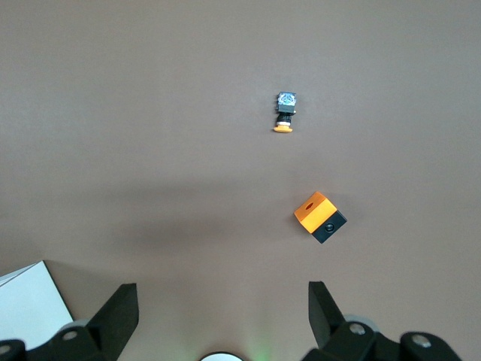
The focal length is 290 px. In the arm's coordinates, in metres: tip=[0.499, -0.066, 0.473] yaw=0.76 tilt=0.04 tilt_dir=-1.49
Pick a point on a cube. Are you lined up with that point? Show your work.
Cube: pixel (319, 216)
Where the gripper would land: (240, 176)
Gap right in the image ≈ 0.155 m
Gap up in the image ≈ -0.070 m
Image right, in the arm's axes = (cos(yaw), sin(yaw)) = (cos(0.76), sin(0.76)) = (0.725, 0.689)
Image up, in the arm's axes = (-sin(yaw), cos(yaw)) = (-0.689, 0.725)
Move = gap right × image right + gap up × image up = 0.155 × (0.725, 0.689) + (-0.070) × (-0.689, 0.725) = (0.161, 0.056) m
New position = tip + move = (0.499, -0.066) + (0.161, 0.056) = (0.660, -0.010) m
Length of the move = √(0.161² + 0.056²) = 0.170 m
Lined up (within 0.02 m)? 0.170 ≥ 0.02, so no
